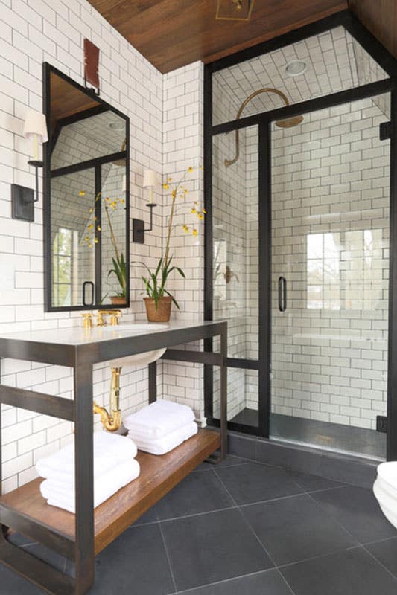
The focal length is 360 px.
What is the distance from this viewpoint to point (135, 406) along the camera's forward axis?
102 inches

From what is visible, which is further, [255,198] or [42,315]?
[255,198]

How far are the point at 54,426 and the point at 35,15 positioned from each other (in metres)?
2.14

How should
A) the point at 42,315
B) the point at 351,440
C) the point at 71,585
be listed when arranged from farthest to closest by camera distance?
the point at 351,440
the point at 42,315
the point at 71,585

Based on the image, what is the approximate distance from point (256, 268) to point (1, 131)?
1.72 m

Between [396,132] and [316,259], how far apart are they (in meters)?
0.89

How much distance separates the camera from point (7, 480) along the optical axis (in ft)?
5.57

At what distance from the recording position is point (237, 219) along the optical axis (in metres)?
2.69

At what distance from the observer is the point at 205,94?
2732 mm

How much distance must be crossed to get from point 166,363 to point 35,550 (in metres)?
1.47

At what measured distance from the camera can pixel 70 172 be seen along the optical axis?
6.64 ft

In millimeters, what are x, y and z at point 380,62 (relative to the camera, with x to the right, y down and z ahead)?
(1101, -1418, 2156)

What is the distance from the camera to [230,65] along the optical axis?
106 inches

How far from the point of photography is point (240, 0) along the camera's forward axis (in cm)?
188

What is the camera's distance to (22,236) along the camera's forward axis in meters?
1.76

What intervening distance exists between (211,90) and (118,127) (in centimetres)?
86

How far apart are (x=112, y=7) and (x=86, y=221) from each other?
1.33m

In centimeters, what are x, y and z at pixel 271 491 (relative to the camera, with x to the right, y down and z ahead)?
(43, 113, 209)

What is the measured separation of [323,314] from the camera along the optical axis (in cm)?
251

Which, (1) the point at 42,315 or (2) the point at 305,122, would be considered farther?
(2) the point at 305,122

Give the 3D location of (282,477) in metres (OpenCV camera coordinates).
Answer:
(0.53, 1.14, 2.26)

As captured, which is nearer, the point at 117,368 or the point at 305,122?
the point at 117,368

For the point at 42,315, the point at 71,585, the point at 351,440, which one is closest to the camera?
the point at 71,585
